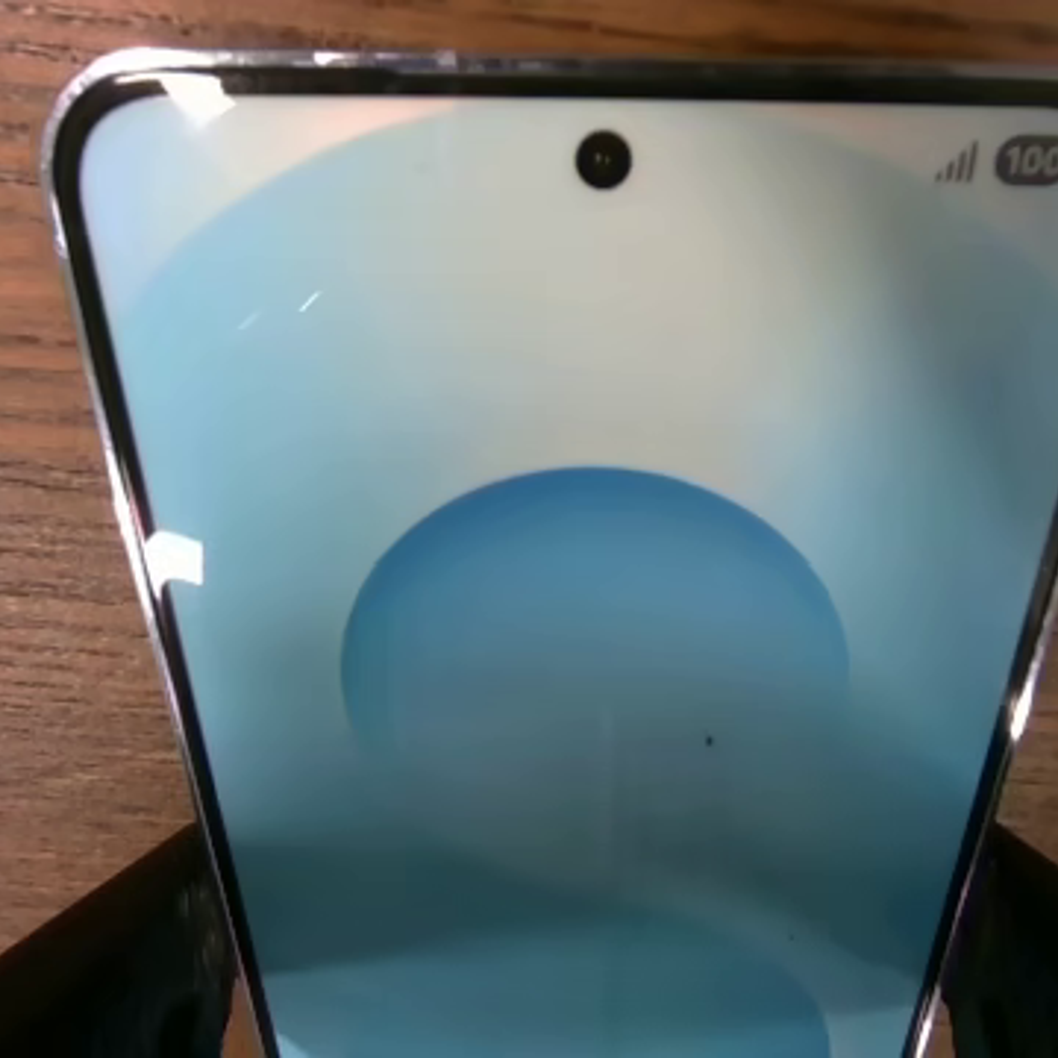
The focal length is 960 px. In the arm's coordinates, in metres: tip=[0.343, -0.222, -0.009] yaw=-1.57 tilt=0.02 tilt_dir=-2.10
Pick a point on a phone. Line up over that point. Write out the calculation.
Phone: at (603, 354)
Spot straight below the gripper: (586, 869)
Gap right in the image: about 0.001 m
Gap up in the image: about 0.055 m
Image right, in the arm's axes = (cos(yaw), sin(yaw)) = (cos(-1.57), sin(-1.57)) = (0.001, -1.000)
Image up, in the arm's axes = (-sin(yaw), cos(yaw)) = (1.000, 0.001)
Move = gap right * image right + gap up * image up = 0.001 * (0.001, -1.000) + 0.055 * (1.000, 0.001) = (0.055, -0.001) m
Goal = tip + move = (0.343, -0.222) + (0.055, -0.001) = (0.398, -0.223) m
Distance to move = sqrt(0.055^2 + (-0.001)^2) = 0.055 m
Already lined up (within 0.02 m)? 0.055 >= 0.02, so no
